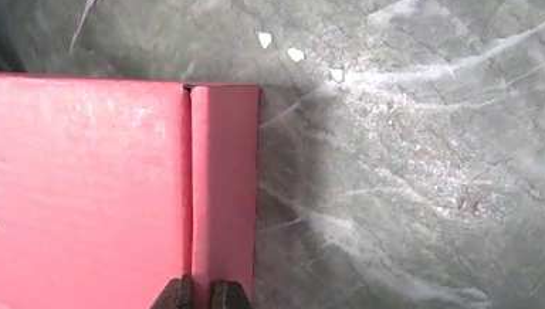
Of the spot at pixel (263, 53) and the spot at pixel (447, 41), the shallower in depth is the spot at pixel (447, 41).
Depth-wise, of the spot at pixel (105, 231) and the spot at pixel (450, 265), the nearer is the spot at pixel (450, 265).
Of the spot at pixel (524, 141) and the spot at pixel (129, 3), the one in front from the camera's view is the spot at pixel (524, 141).
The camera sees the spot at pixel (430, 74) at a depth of 13 cm.
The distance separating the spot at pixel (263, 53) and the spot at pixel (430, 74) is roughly 5 cm.
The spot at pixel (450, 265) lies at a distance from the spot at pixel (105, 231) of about 9 cm.
